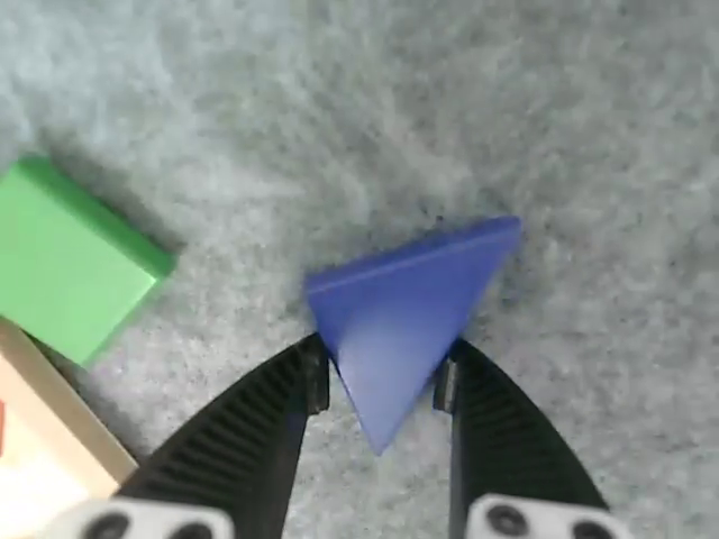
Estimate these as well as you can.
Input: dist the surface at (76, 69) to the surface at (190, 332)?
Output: Straight line: 0.061 m.
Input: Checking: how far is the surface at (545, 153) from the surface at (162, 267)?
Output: The distance is about 0.081 m.
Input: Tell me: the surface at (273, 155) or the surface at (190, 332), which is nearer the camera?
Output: The surface at (273, 155) is in front.
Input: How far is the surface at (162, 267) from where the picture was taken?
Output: 0.110 m or so.
